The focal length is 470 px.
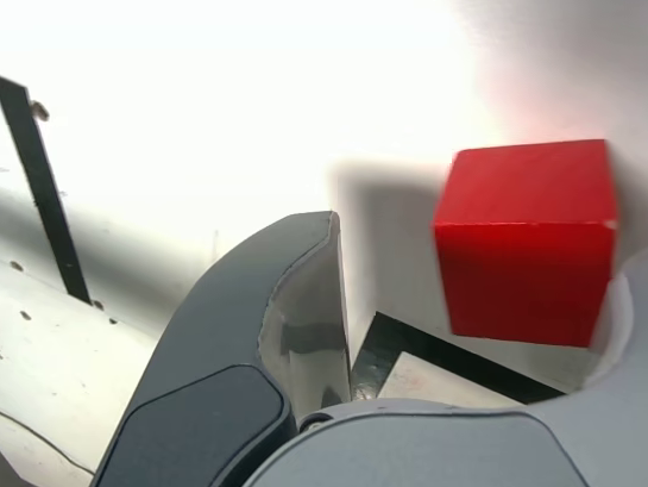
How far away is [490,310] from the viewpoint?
119 mm

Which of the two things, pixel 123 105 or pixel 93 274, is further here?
pixel 93 274

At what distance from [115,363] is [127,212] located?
0.169 meters

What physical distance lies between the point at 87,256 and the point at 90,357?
12.9 centimetres

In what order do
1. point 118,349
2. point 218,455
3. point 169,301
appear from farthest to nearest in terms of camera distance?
point 118,349, point 169,301, point 218,455

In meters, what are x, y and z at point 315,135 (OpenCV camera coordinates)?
(-0.003, -0.037, 0.158)

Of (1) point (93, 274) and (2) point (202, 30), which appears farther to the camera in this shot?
(1) point (93, 274)

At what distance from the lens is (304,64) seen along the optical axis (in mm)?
145

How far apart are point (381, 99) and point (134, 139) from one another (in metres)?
0.109

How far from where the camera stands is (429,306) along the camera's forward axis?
0.186m

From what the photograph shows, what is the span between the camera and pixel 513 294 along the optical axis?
11.3cm

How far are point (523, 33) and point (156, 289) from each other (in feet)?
0.712

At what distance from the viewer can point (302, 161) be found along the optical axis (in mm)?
167

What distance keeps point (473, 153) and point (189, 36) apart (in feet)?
0.325

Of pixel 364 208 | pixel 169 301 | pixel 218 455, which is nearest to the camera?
pixel 218 455

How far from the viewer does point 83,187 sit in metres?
0.227

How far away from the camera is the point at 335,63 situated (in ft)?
0.461

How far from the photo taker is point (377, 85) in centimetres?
14.0

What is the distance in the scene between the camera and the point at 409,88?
0.447 ft

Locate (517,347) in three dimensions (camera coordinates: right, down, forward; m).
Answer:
(0.077, 0.041, 0.181)

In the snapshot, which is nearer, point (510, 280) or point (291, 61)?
point (510, 280)

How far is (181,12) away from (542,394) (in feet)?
0.654

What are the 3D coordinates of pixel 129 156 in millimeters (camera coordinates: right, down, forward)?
(-83, -37, 201)
